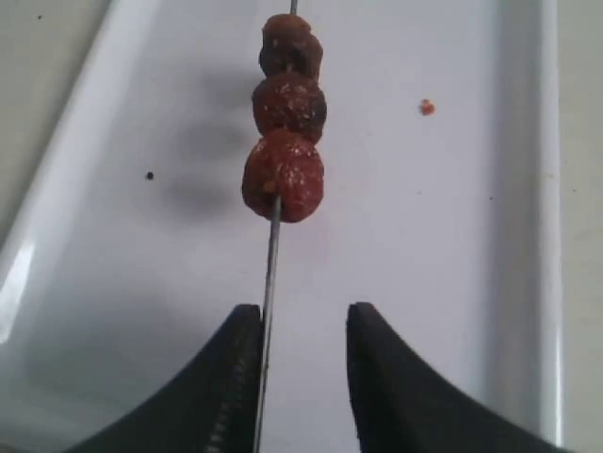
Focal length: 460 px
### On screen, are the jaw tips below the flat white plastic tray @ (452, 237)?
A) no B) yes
B)

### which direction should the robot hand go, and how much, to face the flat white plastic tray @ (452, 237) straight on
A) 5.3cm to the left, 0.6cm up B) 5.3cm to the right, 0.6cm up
B)

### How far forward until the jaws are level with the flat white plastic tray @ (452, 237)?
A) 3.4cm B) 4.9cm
B)

